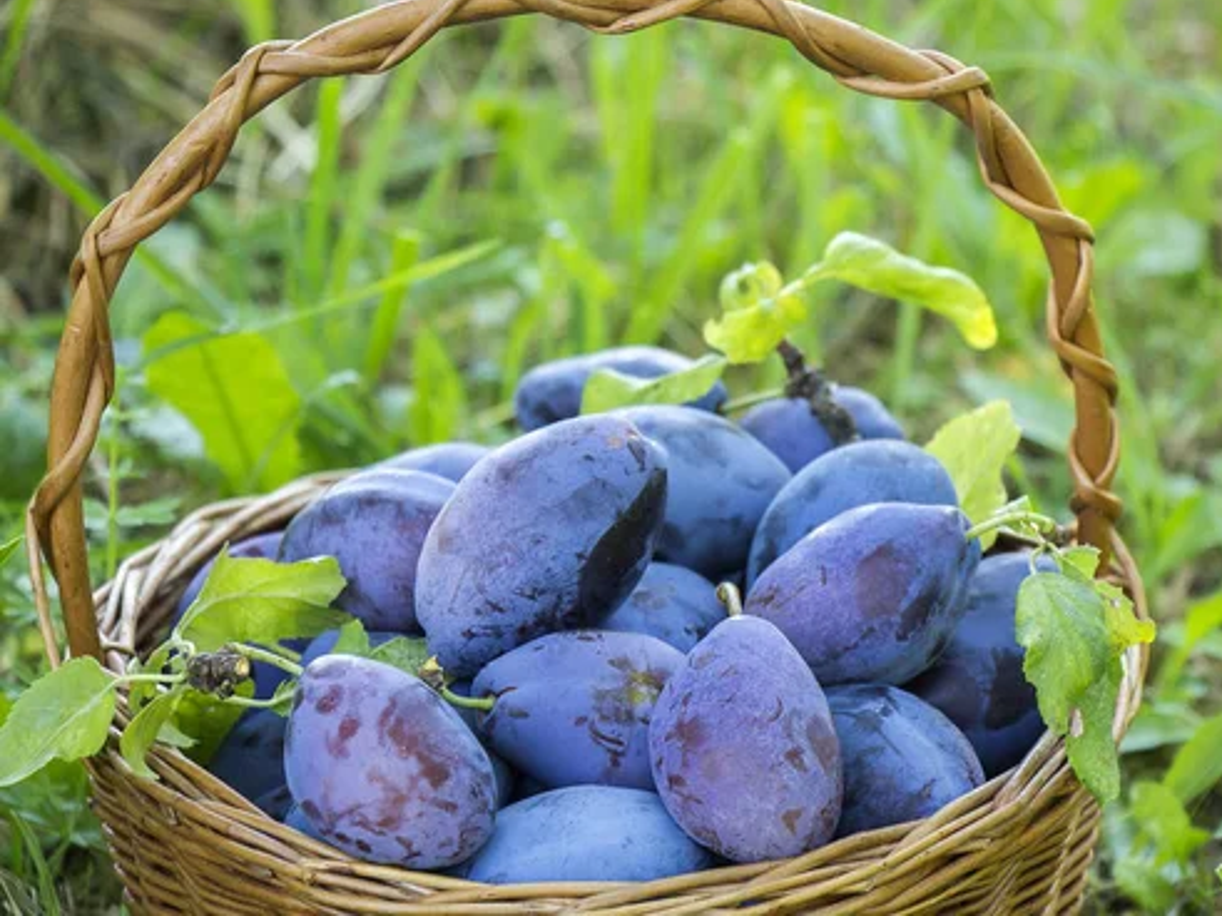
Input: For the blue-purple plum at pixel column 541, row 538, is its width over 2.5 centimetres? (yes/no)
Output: yes
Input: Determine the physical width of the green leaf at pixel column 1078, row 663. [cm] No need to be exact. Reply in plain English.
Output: The width of the green leaf at pixel column 1078, row 663 is 3 centimetres.
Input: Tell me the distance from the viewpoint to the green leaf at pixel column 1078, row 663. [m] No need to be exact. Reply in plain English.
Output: The camera is separated from the green leaf at pixel column 1078, row 663 by 0.52 metres.
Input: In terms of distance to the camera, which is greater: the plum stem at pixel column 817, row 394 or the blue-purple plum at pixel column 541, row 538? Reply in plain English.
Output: Between the plum stem at pixel column 817, row 394 and the blue-purple plum at pixel column 541, row 538, the more distant from the lens is the plum stem.
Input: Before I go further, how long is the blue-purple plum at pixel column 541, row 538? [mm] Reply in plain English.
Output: End to end, the blue-purple plum at pixel column 541, row 538 spans about 61 millimetres.
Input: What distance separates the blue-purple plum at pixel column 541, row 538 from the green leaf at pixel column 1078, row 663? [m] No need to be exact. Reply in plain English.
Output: The distance separating the blue-purple plum at pixel column 541, row 538 and the green leaf at pixel column 1078, row 663 is roughly 0.11 metres.
